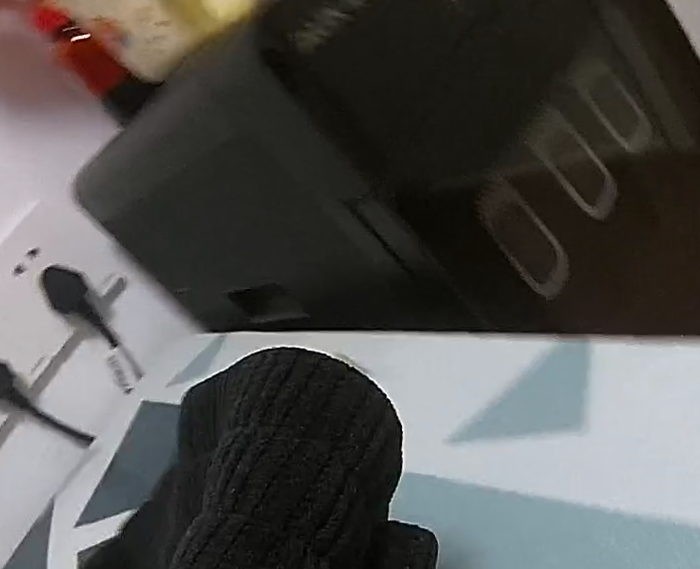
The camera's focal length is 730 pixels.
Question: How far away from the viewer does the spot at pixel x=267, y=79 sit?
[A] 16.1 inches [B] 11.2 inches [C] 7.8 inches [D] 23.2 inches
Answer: B

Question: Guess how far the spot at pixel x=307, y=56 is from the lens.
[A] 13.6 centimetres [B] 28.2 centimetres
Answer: B

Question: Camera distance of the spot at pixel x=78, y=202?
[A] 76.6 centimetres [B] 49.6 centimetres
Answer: B

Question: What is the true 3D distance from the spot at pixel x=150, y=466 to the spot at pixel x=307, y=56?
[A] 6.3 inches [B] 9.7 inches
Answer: B

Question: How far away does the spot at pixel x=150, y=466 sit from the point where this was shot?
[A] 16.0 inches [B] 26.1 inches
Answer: A

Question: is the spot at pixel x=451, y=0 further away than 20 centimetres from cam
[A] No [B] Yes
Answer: B

